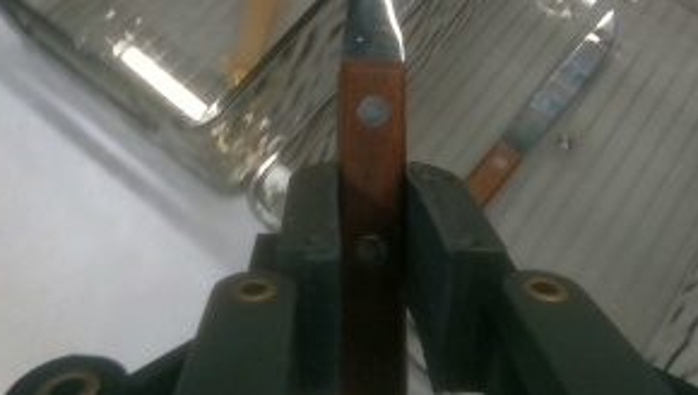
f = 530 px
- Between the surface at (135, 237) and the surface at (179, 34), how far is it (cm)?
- 10.7cm
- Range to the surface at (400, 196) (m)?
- 0.090m
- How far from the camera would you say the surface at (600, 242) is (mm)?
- 240mm
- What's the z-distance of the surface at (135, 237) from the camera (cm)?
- 23.1cm
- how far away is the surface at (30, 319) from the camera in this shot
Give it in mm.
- 217mm
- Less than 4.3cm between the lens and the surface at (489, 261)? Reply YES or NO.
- NO
